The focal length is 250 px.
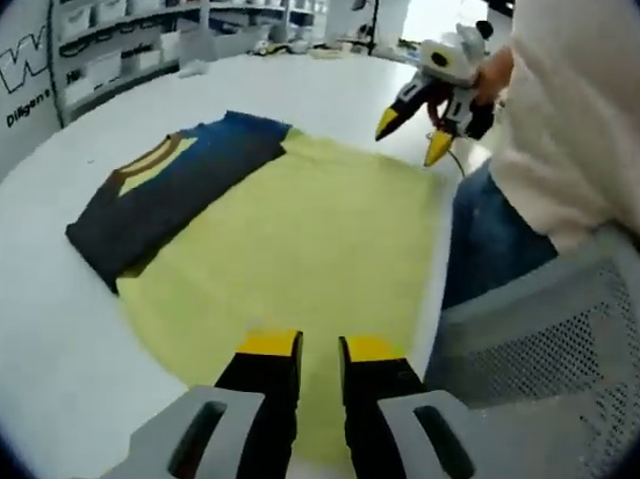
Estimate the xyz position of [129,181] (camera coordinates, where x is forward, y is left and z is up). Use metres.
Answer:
(0.265, 0.270, 0.077)

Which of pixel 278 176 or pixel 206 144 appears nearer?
pixel 278 176

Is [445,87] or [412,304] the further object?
[445,87]

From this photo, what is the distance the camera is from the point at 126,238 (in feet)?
0.662

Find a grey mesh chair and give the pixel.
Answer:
(552, 341)

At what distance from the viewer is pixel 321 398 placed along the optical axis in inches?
5.68

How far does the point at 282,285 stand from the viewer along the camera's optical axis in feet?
0.655

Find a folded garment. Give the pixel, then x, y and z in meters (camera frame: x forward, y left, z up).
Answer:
(174,191), at (0.258, 0.176, 0.055)

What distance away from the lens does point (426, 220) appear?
270 mm

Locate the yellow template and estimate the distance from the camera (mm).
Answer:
(308, 260), 219 mm

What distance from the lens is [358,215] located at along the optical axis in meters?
0.264

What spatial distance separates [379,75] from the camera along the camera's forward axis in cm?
85.9

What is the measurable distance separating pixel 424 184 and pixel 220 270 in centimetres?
28.1

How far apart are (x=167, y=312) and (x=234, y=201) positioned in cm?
14.0

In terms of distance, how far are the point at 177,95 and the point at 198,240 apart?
0.599 meters

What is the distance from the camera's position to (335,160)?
33.2 cm

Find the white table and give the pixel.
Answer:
(42, 295)

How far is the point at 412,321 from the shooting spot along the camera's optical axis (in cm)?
18.9

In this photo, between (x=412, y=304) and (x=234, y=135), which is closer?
(x=412, y=304)

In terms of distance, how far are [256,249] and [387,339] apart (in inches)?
5.40

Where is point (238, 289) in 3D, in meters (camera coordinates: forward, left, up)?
(0.193, 0.067, -0.042)
